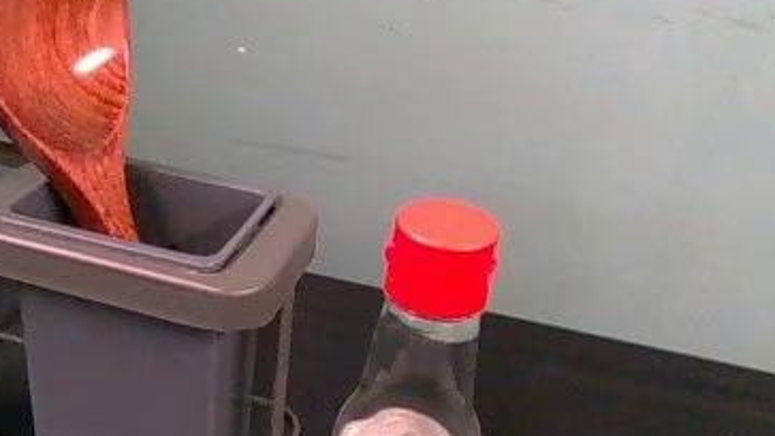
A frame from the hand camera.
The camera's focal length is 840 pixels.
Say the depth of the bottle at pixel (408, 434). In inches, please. 9.6 inches
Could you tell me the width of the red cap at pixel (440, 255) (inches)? 1.1 inches
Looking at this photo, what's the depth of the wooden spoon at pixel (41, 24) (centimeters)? 23.0 centimeters
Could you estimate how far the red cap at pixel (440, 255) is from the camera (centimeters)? 21.5 centimeters
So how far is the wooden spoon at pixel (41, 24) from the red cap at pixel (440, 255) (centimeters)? 12.6 centimeters
